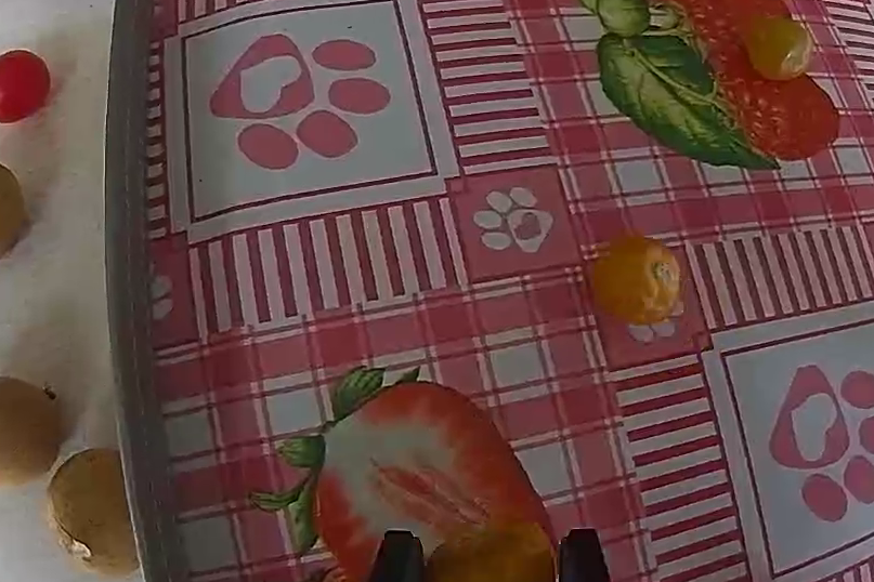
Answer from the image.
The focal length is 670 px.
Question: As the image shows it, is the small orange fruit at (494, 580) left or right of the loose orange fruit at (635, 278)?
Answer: left

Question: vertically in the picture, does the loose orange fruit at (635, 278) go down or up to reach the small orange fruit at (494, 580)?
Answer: down

